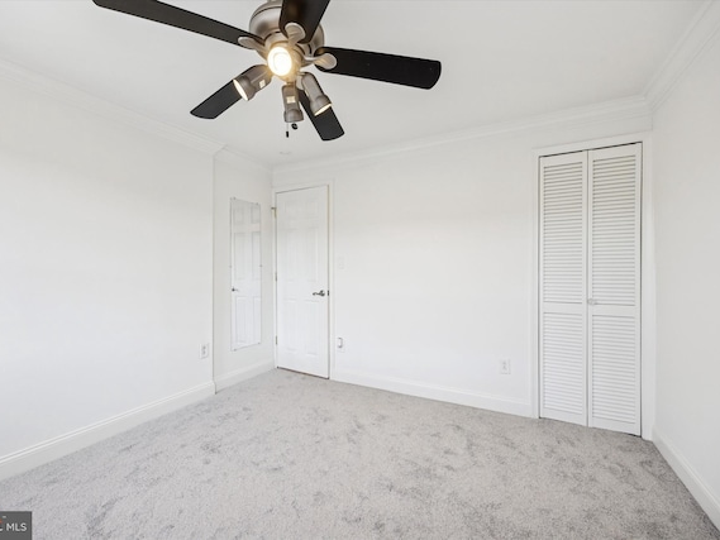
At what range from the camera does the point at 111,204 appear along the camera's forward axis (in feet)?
7.81

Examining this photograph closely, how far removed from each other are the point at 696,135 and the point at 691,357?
118 cm

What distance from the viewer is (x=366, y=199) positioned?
344 centimetres

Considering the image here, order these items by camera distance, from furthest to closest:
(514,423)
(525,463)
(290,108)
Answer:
1. (514,423)
2. (525,463)
3. (290,108)

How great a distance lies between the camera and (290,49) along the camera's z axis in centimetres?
126

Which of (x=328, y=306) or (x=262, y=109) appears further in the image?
(x=328, y=306)

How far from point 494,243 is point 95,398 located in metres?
3.24

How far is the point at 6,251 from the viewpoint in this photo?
6.17ft

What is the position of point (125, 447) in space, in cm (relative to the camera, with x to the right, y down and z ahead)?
(-160, 120, 223)

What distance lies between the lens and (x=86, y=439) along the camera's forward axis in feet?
7.30

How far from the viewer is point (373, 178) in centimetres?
340

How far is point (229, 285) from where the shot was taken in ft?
11.2

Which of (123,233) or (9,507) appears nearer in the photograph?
(9,507)

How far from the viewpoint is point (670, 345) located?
215cm

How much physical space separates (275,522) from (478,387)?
1.97 metres

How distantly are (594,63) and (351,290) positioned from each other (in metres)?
2.54

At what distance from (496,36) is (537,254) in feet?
5.35

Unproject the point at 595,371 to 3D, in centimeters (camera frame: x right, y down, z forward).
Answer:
(175, 75, 256)

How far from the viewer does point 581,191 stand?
8.52ft

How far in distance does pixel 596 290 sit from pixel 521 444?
124 cm

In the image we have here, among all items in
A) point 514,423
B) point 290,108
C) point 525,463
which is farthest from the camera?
point 514,423

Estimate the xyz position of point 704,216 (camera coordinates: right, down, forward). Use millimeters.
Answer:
(1724, -267, 1746)
